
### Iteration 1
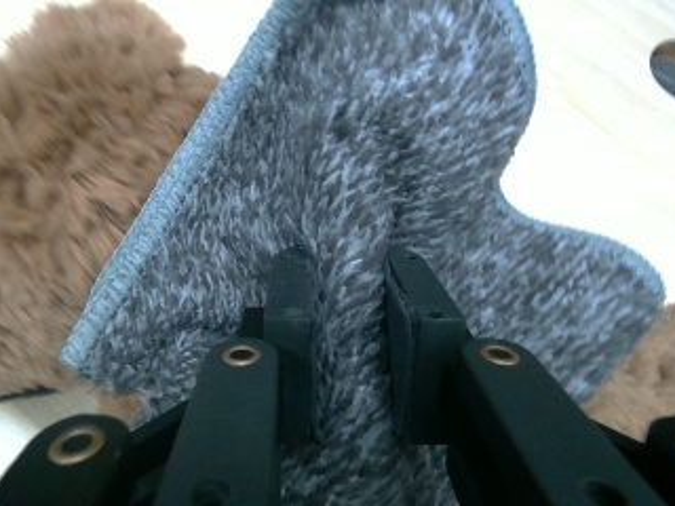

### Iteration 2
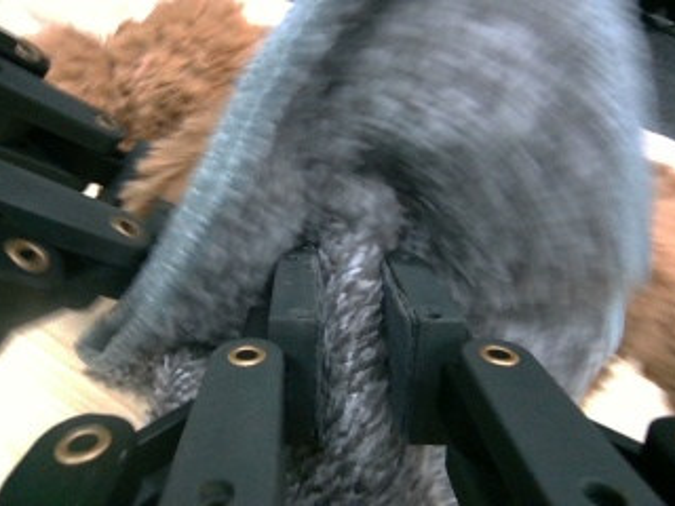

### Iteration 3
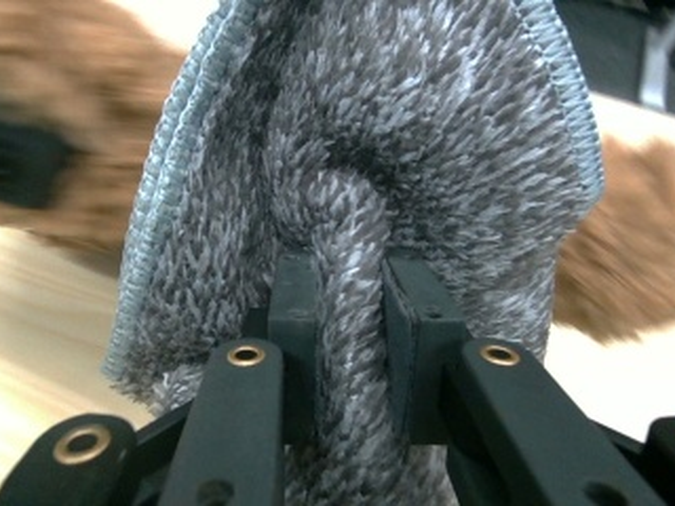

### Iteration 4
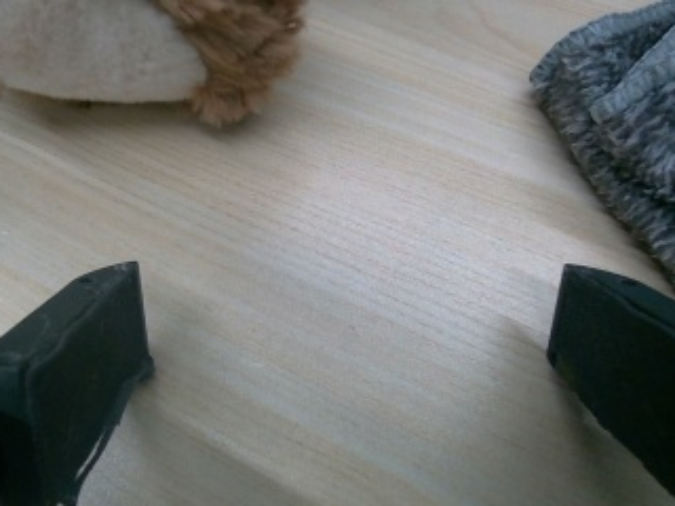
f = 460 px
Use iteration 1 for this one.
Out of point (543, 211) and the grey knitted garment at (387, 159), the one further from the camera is point (543, 211).
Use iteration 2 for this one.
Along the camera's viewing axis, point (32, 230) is 0.075m out.
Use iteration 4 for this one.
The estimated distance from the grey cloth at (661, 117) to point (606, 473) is 0.076m.
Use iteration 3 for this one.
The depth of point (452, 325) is 0.076m.
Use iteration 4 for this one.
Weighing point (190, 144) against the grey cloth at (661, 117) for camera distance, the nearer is the grey cloth at (661, 117).
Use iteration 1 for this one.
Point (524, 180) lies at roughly 0.265m from the camera.
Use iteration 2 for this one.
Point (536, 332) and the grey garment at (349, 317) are 0.040m apart.
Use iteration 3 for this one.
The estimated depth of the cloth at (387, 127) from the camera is 0.085m.
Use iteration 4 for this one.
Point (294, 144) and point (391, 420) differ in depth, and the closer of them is point (391, 420).
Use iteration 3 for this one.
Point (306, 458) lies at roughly 0.085m from the camera.
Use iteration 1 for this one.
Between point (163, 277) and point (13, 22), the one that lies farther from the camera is point (13, 22).
